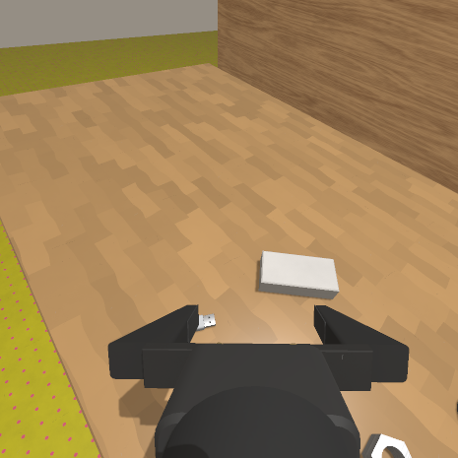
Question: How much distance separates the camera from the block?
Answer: around 28.5cm

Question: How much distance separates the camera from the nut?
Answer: around 20.1cm

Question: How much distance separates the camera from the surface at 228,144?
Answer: around 49.3cm

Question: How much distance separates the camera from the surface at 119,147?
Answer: around 45.0cm

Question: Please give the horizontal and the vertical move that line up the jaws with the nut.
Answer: right 11.7cm, down 12.5cm

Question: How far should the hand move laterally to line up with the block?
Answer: right 4.9cm

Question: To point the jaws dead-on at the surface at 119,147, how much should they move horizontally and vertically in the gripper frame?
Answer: left 25.3cm, up 18.7cm

